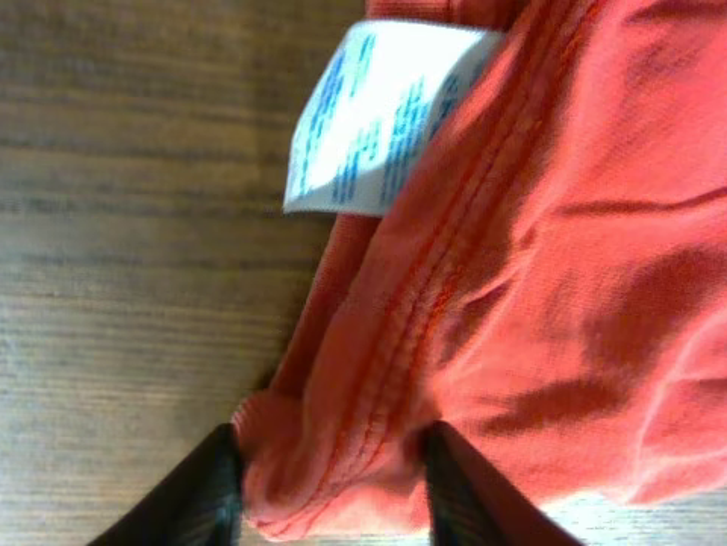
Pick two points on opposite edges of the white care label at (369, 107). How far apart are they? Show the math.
True size ≈ 2.1 cm
Endpoints: (323, 78), (426, 143)
Size in the image = √((426 - 323)² + (143 - 78)²) = 122 px
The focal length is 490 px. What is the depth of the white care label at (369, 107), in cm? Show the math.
Depth = focal length · true size / size in the image = 490 · 2.1 / 122 = 8.4 cm
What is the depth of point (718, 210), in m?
0.100
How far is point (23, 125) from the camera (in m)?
0.083
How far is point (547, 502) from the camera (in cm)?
11.8
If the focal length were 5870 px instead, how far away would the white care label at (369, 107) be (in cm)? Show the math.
Depth = focal length · true size / size in the image = 5870 · 2.1 / 122 = 101.0 cm
